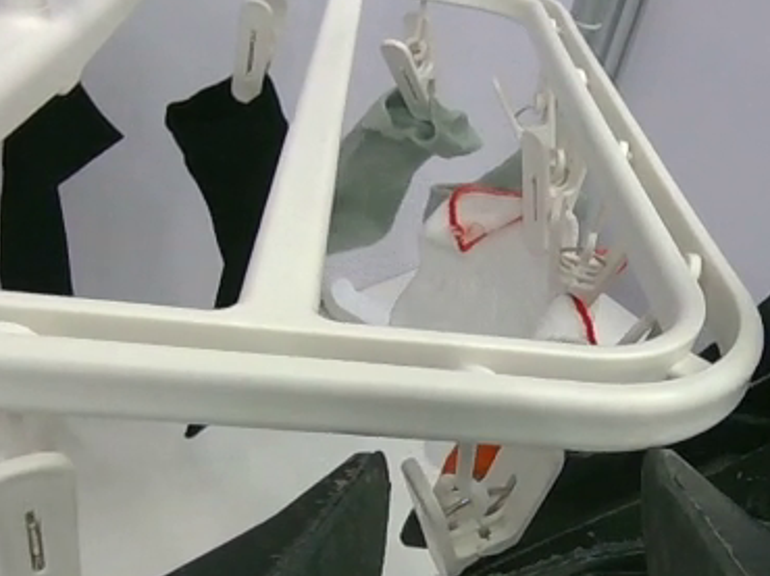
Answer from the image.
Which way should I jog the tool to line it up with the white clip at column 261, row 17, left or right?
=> Left.
